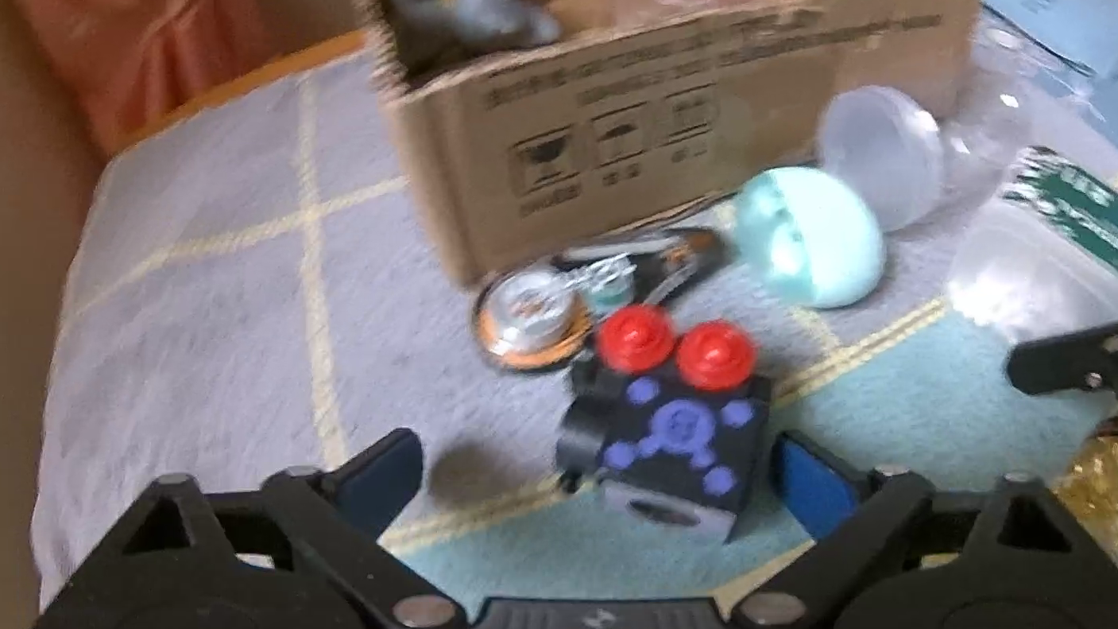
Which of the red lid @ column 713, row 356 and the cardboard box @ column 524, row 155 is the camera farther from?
the cardboard box
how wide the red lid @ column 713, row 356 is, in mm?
19 mm
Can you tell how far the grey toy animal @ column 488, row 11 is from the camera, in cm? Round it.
25 cm
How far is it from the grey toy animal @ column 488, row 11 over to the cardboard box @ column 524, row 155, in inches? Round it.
5 in
